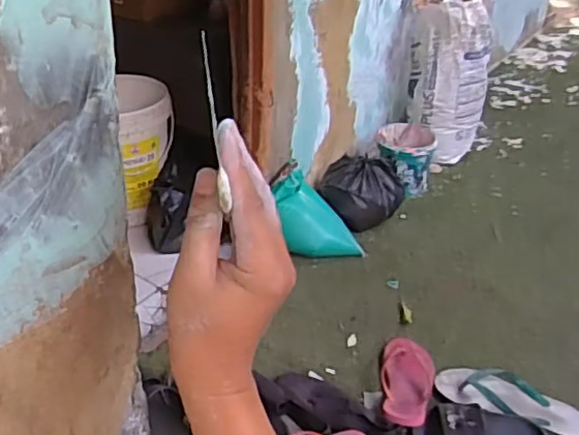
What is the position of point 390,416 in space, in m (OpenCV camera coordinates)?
(0.172, 0.353, 1.168)

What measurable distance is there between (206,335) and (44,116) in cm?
16.4

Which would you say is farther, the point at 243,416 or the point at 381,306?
the point at 381,306

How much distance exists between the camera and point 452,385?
1.270 meters

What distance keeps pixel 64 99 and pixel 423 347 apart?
111.8cm

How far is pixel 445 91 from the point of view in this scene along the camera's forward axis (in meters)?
2.025

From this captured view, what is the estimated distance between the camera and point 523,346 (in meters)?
1.408

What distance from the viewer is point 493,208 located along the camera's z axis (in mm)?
1899

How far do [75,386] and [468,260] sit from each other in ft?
4.268

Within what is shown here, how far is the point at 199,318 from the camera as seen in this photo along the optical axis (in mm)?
362

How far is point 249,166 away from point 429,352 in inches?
42.44

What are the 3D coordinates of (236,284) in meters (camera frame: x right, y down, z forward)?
(-0.032, 0.039, 0.362)

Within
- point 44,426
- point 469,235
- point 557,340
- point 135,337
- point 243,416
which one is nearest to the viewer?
point 243,416

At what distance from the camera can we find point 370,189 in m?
1.718

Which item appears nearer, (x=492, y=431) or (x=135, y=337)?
(x=135, y=337)

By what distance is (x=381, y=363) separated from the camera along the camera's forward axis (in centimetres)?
131.3

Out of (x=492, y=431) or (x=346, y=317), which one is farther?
(x=346, y=317)

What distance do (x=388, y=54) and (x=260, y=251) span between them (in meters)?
1.796

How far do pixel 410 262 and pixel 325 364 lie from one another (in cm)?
41.5

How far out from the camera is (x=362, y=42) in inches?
72.64

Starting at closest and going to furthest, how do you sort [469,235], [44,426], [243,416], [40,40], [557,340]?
[40,40] < [243,416] < [44,426] < [557,340] < [469,235]

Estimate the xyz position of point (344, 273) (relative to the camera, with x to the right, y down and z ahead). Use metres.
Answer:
(0.128, 0.134, 1.563)

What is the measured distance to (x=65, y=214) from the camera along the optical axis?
15.82 inches
